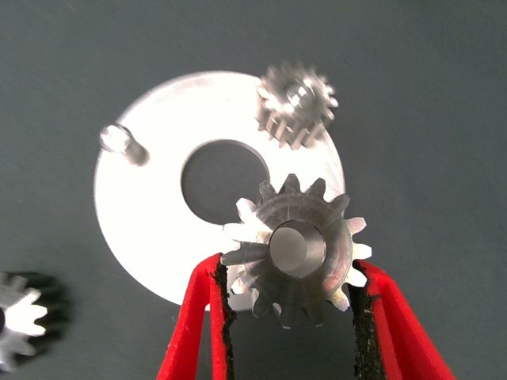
How wide do my fingers need to spread to hold the gear seen at (296, 102)?
A: 1.6 inches B: 6.3 inches C: 4.0 inches D: 2.5 inches

A: 1.6 inches

